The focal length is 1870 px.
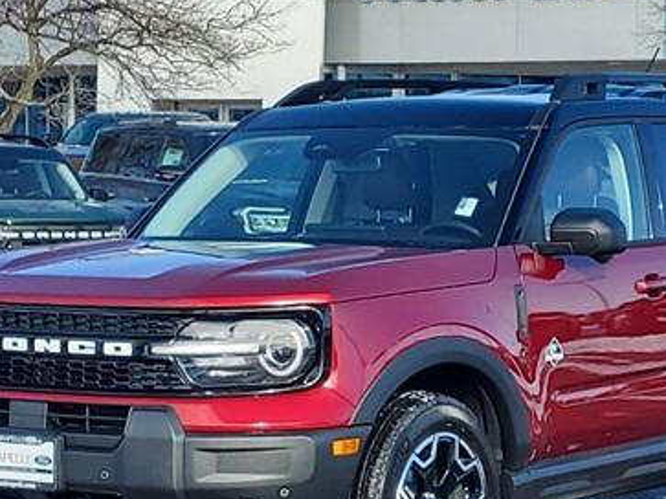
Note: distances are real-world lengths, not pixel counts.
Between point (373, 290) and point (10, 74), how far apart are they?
29294 millimetres

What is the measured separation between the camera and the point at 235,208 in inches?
299

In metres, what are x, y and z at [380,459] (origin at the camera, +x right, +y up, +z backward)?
(0.16, -0.69, -6.15)

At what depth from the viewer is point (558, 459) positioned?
22.9 ft

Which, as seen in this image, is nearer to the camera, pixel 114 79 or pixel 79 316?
pixel 79 316

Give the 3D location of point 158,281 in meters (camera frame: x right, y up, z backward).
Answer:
(-0.56, -0.10, -6.07)

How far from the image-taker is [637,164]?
7690mm

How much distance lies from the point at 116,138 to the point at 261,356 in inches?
652

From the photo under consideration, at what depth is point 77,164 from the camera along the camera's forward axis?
24903 millimetres

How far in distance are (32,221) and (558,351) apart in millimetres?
9951

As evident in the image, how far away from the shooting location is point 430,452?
20.8ft

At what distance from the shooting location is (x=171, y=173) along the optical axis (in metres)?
19.7

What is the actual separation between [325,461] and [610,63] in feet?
126

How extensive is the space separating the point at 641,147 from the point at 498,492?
5.91 feet

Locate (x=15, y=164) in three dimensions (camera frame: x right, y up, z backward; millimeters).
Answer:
(-2986, 802, -17664)

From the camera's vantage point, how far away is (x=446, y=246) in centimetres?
681

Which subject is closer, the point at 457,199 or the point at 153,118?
the point at 457,199

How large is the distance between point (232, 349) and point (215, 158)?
230 centimetres

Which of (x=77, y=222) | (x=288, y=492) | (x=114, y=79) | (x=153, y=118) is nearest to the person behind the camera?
(x=288, y=492)

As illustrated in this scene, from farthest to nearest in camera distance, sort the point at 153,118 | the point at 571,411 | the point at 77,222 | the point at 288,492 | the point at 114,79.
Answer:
1. the point at 114,79
2. the point at 153,118
3. the point at 77,222
4. the point at 571,411
5. the point at 288,492

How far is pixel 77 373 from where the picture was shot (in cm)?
603

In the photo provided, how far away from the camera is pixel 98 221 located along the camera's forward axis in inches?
645

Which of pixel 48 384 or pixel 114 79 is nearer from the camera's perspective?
pixel 48 384
